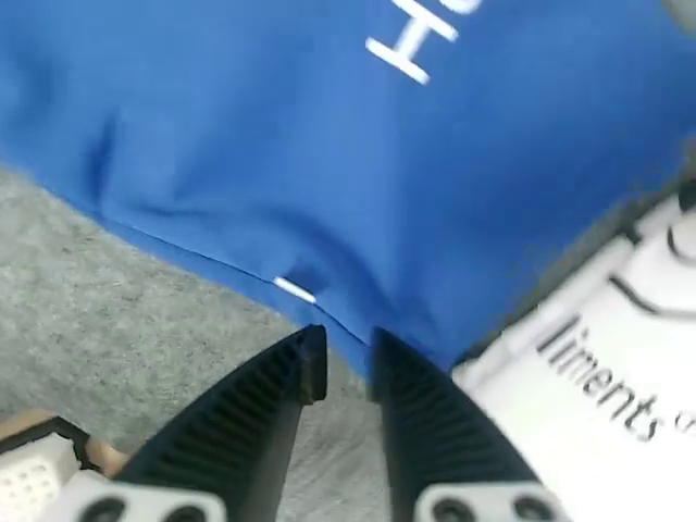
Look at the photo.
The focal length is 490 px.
point x=390, y=115 distance from lens: 0.161 m
distance from camera to point x=544, y=454: 0.202 m
point x=265, y=44 camera range: 0.156 m
point x=410, y=185 z distance from camera: 0.170 m
distance between point x=438, y=247 and point x=410, y=185: 0.026 m
point x=223, y=251 camera range: 0.178 m
point x=169, y=207 distance from lens: 0.177 m
3D distance between point x=169, y=207 and point x=223, y=251: 0.025 m
